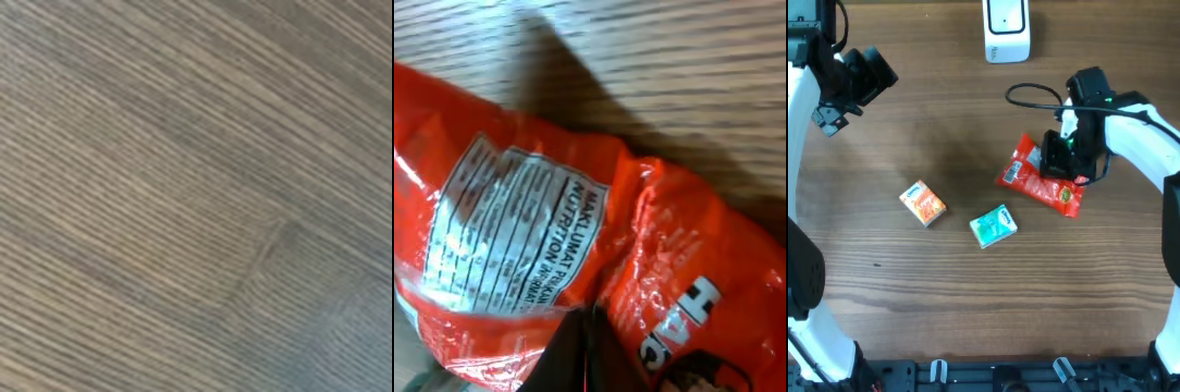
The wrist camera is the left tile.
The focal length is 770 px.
Input: Quick one: depth of the spot at pixel (369, 20)?
a. 258 mm b. 123 mm c. 375 mm d. 178 mm
Output: a
Input: Checking: how far is the spot at pixel (288, 369) from the spot at pixel (15, 217)?
a. 108 mm b. 51 mm
Output: a
Input: Checking: how far is the spot at pixel (369, 20) from the spot at pixel (115, 307)?
a. 126 mm b. 51 mm c. 80 mm
Output: a
